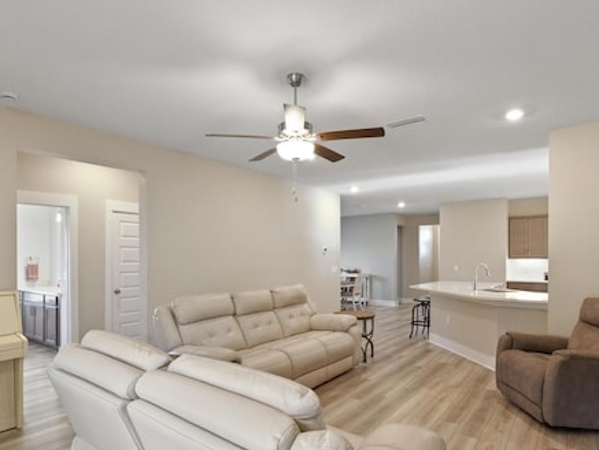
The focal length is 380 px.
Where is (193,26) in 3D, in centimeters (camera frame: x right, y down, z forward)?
(-57, -106, 213)

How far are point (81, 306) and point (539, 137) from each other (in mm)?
5810

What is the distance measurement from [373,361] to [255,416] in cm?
424

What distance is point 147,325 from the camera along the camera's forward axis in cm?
413

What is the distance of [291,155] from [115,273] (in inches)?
153

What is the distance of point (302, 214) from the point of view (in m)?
6.62

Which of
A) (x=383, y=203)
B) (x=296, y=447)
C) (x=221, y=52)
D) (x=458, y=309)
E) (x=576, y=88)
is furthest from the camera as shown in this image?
(x=383, y=203)

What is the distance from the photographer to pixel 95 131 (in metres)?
3.83

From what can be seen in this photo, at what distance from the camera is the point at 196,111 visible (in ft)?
11.0

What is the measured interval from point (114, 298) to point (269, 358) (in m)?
2.96

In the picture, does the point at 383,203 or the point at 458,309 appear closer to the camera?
the point at 458,309

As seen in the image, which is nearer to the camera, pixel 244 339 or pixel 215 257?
pixel 244 339

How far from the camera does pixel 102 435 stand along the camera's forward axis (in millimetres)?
1683

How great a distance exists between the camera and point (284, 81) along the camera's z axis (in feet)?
9.05

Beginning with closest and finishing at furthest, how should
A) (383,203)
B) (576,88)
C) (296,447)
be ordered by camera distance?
(296,447) < (576,88) < (383,203)

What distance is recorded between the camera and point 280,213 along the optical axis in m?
6.14

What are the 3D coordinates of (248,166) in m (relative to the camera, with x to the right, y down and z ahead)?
(-0.71, -0.80, 5.40)

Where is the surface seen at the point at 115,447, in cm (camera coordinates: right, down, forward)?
(-83, 101, 164)

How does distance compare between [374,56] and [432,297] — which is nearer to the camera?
[374,56]

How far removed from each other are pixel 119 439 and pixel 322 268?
223 inches

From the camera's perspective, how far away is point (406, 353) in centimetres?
539

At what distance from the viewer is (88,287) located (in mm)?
5065

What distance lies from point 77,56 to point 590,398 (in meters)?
4.37
